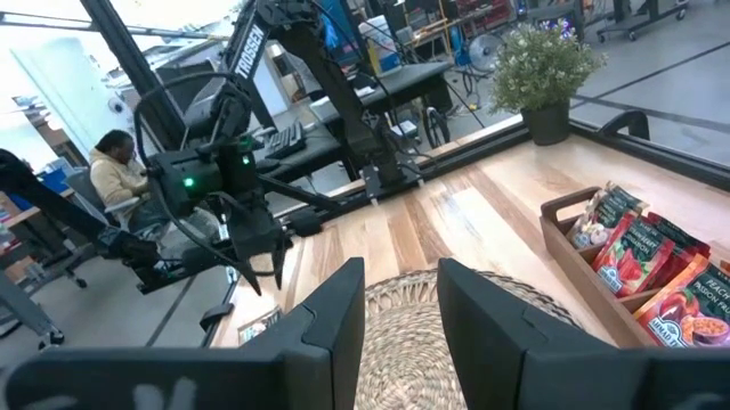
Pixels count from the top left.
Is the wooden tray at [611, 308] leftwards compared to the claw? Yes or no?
No.
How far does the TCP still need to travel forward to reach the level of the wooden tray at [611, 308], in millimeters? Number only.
167
